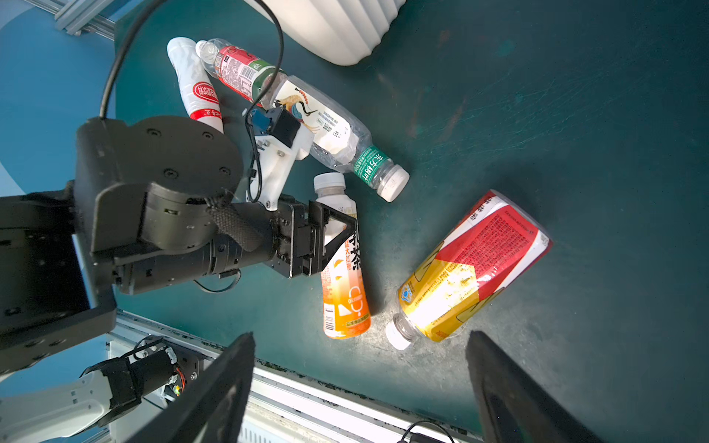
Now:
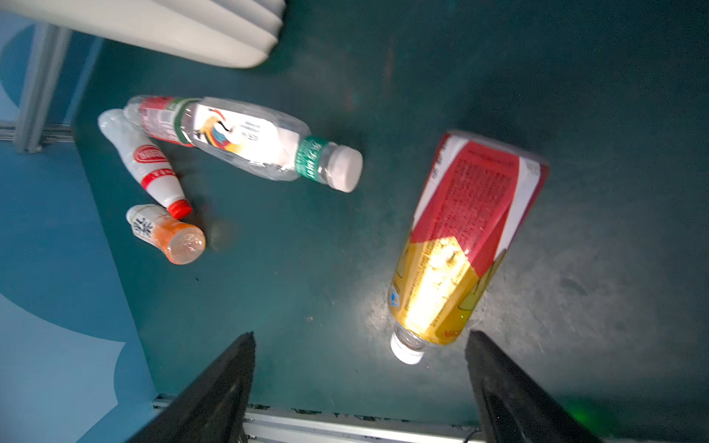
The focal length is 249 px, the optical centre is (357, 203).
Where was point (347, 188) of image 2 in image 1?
[390, 199]
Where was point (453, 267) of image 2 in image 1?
[465, 287]
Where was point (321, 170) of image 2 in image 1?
[376, 177]
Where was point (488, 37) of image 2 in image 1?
[537, 132]
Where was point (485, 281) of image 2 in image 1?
[481, 305]
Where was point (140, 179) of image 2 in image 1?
[190, 111]
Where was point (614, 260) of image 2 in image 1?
[568, 322]
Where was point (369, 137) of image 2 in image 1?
[418, 164]
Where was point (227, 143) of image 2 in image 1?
[301, 122]
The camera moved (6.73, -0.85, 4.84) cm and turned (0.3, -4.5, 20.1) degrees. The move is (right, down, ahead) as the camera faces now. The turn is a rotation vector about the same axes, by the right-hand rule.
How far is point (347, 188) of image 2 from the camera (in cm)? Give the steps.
Match in image 1: (390, 199)
Lens distortion: small
With the camera's turn undone = (390, 199) rotated by (-0.3, 4.5, -20.1) degrees = (407, 186)
Disparity in x = 407 − 347 = 60 px
Pixels from centre = 407 − 357 = 50 px
Depth = (focal length × move right − pixels from centre × move ahead) / disparity = (249 × 6.73 − 50 × 4.84) / 60 = (1675.77 − 242) / 60 = 1433.77 / 60 = 23.9 cm
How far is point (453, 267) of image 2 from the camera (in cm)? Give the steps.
Match in image 1: (465, 287)
Lens distortion: small
With the camera's turn undone = (465, 287) rotated by (-0.3, 4.5, -20.1) degrees = (513, 244)
Disparity in x = 513 − 453 = 60 px
Pixels from centre = 513 − 357 = 156 px
Depth = (focal length × move right − pixels from centre × move ahead) / disparity = (249 × 6.73 − 156 × 4.84) / 60 = (1675.77 − 755.04) / 60 = 920.73 / 60 = 15.3 cm
